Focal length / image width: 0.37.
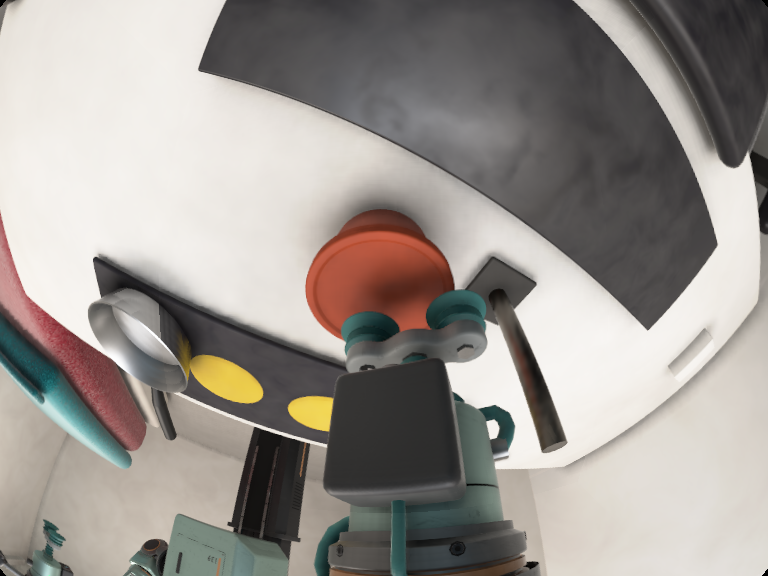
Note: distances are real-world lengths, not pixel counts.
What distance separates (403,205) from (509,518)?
5.922 feet

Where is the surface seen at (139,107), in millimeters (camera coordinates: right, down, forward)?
(-190, -140, 132)

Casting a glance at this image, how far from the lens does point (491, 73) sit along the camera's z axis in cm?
11.9

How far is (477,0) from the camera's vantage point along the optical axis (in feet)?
0.301

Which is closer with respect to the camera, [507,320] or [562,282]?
[507,320]

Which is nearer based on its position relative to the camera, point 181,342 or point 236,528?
point 181,342

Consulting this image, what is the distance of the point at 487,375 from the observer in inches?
12.38

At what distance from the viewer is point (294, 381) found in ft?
0.995

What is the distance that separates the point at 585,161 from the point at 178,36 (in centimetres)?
29.3

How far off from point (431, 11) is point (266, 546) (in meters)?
0.938

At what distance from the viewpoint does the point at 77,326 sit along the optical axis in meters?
0.293

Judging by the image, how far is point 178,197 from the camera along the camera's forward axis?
183 mm

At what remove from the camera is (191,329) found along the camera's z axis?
257 millimetres

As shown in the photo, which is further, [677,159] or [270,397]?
[270,397]

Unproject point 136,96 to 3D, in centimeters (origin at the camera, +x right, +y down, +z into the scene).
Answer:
(-19.2, -14.8, 12.6)

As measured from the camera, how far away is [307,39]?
0.357 ft

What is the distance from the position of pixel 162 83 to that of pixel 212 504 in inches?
146.79

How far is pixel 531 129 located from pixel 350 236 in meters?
0.125

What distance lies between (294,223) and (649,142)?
0.279 metres

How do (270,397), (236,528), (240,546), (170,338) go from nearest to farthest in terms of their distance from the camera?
1. (170,338)
2. (270,397)
3. (240,546)
4. (236,528)

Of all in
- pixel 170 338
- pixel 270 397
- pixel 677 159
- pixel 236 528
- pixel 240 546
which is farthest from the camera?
pixel 236 528

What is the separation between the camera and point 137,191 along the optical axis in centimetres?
17.5

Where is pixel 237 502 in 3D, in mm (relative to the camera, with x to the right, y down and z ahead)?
(-475, 695, 660)
